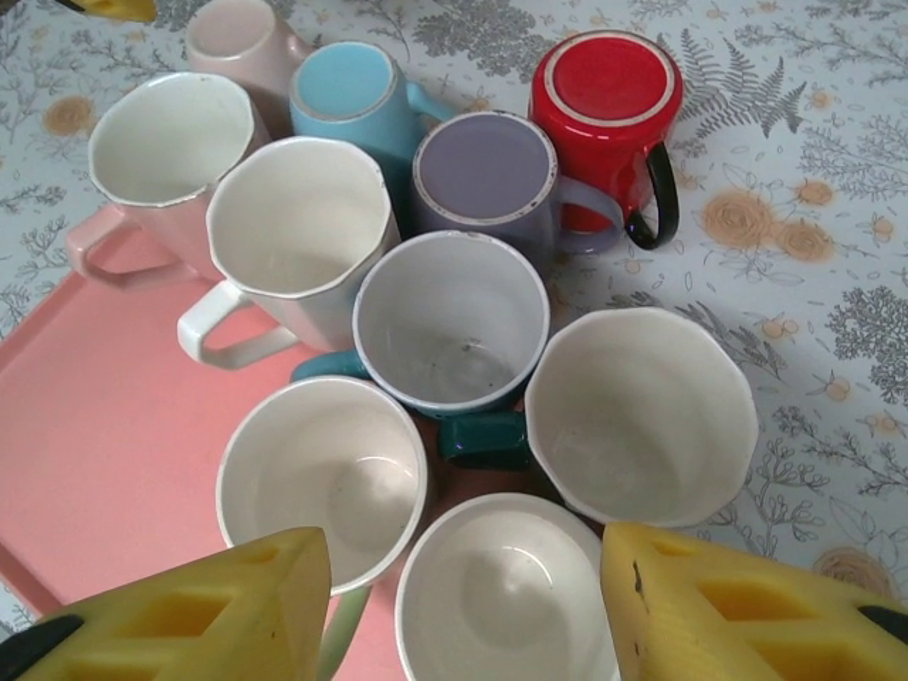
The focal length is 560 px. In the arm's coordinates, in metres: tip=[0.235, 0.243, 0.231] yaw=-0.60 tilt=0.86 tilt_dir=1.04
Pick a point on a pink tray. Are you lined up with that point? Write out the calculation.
Pink tray: at (85, 483)
Where the gripper would land if lowered vertically: (490, 570)
Error right in the image: about -0.236 m
Error up in the image: about 0.051 m
Image right, in the arm's axes = (cos(yaw), sin(yaw)) = (cos(-0.60), sin(-0.60)) = (0.825, -0.565)
Image up, in the arm's axes = (-sin(yaw), cos(yaw)) = (0.565, 0.825)
Move = error right * image right + error up * image up = -0.236 * (0.825, -0.565) + 0.051 * (0.565, 0.825) = (-0.166, 0.175) m
New position = tip + move = (0.235, 0.243) + (-0.166, 0.175) = (0.069, 0.418) m
Length of the move = sqrt((-0.166)^2 + 0.175^2) = 0.241 m
Lined up (within 0.02 m)? 0.241 >= 0.02, so no
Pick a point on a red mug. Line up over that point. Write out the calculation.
Red mug: at (606, 100)
Where the gripper would land if lowered vertically: (490, 570)
Error right in the image: about 0.071 m
Error up in the image: about 0.229 m
Image right, in the arm's axes = (cos(yaw), sin(yaw)) = (cos(-0.60), sin(-0.60)) = (0.825, -0.565)
Image up, in the arm's axes = (-sin(yaw), cos(yaw)) = (0.565, 0.825)
Move = error right * image right + error up * image up = 0.071 * (0.825, -0.565) + 0.229 * (0.565, 0.825) = (0.188, 0.149) m
New position = tip + move = (0.235, 0.243) + (0.188, 0.149) = (0.423, 0.392) m
Length of the move = sqrt(0.188^2 + 0.149^2) = 0.240 m
Lined up before the move (within 0.02 m)? 0.240 >= 0.02, so no
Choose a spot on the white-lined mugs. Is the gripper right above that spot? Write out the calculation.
White-lined mugs: at (451, 321)
Where the gripper would land if lowered vertically: (490, 570)
Error right in the image: about -0.016 m
Error up in the image: about 0.125 m
Image right, in the arm's axes = (cos(yaw), sin(yaw)) = (cos(-0.60), sin(-0.60)) = (0.825, -0.565)
Image up, in the arm's axes = (-sin(yaw), cos(yaw)) = (0.565, 0.825)
Move = error right * image right + error up * image up = -0.016 * (0.825, -0.565) + 0.125 * (0.565, 0.825) = (0.057, 0.112) m
New position = tip + move = (0.235, 0.243) + (0.057, 0.112) = (0.292, 0.355) m
Length of the move = sqrt(0.057^2 + 0.112^2) = 0.126 m
Lined up (within 0.02 m)? 0.126 >= 0.02, so no
